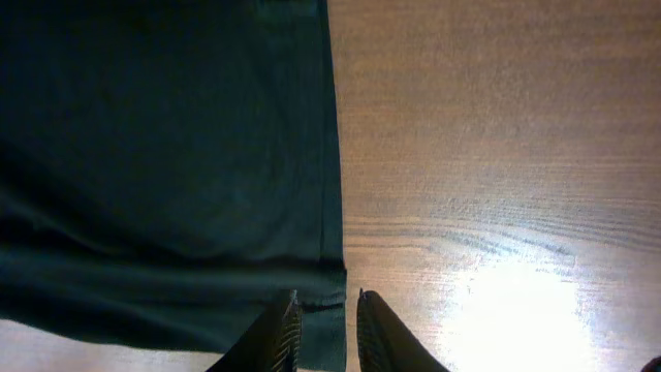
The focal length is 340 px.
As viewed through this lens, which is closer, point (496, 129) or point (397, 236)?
point (496, 129)

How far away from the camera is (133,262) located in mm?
301

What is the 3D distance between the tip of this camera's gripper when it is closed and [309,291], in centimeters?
19.6

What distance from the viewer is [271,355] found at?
6.3 cm

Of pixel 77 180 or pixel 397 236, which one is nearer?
pixel 397 236

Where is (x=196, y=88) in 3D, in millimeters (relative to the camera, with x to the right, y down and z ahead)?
(-100, -74, 255)

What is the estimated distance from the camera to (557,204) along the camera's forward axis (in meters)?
0.233

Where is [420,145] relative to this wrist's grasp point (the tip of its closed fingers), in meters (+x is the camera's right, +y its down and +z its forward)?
(0.067, -0.063, 0.144)

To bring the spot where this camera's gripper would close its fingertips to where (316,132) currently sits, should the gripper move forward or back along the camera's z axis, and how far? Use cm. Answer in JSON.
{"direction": "forward", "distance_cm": 15.5}

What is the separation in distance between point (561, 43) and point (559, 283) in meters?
0.168

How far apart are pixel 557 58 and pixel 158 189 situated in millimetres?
310

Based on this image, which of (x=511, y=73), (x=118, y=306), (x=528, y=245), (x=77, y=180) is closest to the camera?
(x=511, y=73)

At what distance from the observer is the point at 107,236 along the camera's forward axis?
30.2 centimetres

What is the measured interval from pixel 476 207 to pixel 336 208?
0.339 feet

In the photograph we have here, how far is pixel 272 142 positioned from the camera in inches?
10.12

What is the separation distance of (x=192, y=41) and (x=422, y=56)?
167 mm

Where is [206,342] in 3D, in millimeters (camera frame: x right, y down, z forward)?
(-114, 148, 313)

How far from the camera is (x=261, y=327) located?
0.070 meters

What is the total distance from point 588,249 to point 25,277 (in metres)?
0.488

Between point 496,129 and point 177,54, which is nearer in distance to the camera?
point 496,129

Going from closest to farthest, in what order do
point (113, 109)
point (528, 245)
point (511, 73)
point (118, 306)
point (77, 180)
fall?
point (511, 73), point (528, 245), point (113, 109), point (77, 180), point (118, 306)

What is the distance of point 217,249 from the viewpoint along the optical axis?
0.942 ft

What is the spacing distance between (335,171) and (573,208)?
17.0 centimetres

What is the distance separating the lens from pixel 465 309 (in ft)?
0.864

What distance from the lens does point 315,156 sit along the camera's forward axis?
25.4cm

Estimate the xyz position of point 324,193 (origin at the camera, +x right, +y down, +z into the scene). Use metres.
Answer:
(-0.002, 0.007, 0.260)

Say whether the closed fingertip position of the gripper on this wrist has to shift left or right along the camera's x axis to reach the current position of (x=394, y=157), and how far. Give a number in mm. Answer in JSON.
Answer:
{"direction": "right", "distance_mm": 49}
